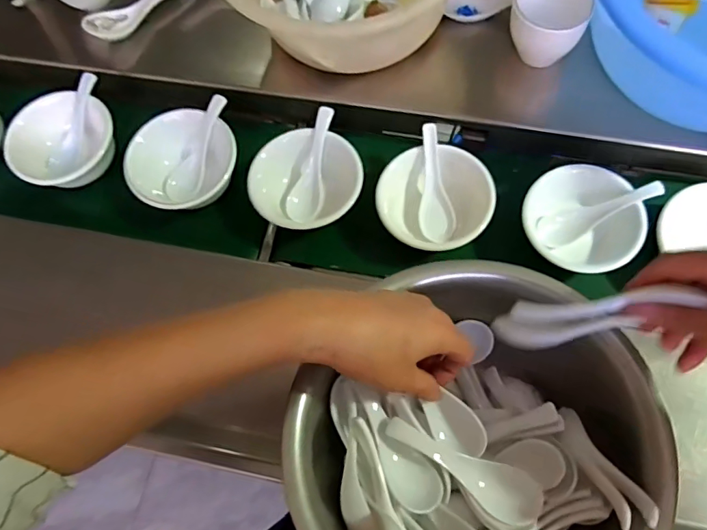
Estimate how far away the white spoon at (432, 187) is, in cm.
47.8
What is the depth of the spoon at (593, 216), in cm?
47.0
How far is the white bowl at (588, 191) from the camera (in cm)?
47.4
